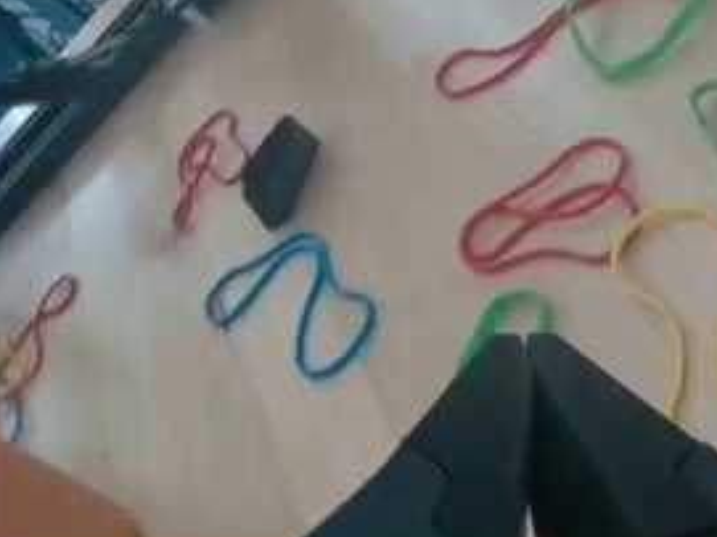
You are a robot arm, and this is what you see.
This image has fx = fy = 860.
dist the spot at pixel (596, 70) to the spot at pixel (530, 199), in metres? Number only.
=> 0.060
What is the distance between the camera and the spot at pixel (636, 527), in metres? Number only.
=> 0.063
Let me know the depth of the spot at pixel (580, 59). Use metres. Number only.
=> 0.339
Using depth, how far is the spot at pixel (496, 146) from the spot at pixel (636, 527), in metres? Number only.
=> 0.297
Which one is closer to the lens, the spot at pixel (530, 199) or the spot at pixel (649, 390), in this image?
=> spot at pixel (649, 390)
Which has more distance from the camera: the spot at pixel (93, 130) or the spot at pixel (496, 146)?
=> spot at pixel (93, 130)
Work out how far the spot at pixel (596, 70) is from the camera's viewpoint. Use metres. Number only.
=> 0.330
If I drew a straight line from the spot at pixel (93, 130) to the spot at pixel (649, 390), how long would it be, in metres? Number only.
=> 0.510
